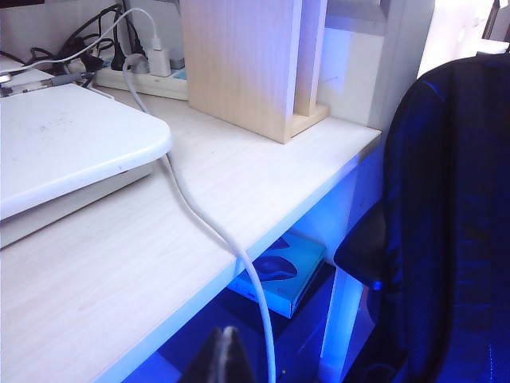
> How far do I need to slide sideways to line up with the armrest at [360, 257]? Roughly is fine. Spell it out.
Thirteen centimetres right.
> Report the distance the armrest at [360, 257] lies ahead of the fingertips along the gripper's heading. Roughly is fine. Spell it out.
Twenty-nine centimetres.
